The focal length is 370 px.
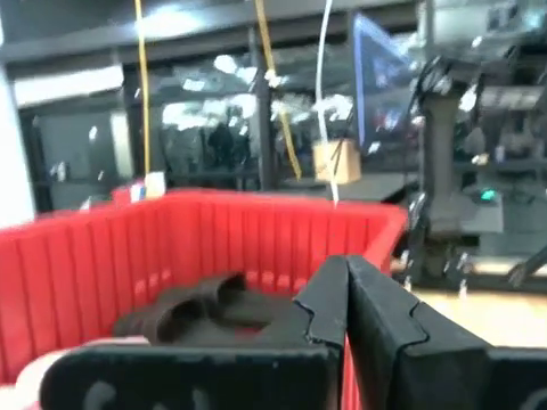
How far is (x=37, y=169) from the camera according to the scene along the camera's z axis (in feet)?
17.644

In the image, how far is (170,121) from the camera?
4.726 m

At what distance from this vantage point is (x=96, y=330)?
22.36 inches

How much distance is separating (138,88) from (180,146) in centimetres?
85.2

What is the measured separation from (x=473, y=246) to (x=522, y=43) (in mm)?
746

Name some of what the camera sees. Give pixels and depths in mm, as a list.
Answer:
- bin (172, 256): 722 mm
- black slide (199, 313): 605 mm

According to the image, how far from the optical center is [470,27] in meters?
3.307

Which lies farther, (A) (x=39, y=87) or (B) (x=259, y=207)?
(A) (x=39, y=87)

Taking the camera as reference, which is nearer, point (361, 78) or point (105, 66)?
point (361, 78)

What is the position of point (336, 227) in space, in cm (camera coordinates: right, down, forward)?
(10.8, 3.8, 61.7)

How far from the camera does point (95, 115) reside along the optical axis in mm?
4972

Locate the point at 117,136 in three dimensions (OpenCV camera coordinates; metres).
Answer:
(-1.964, -0.878, 4.912)

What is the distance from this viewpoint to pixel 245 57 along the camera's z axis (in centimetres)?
424.9

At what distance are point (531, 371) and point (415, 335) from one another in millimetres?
27

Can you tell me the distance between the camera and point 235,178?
14.894 ft

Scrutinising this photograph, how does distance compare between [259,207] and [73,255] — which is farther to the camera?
[259,207]

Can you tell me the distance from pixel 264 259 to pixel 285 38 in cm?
370.9

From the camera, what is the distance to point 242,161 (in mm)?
4501
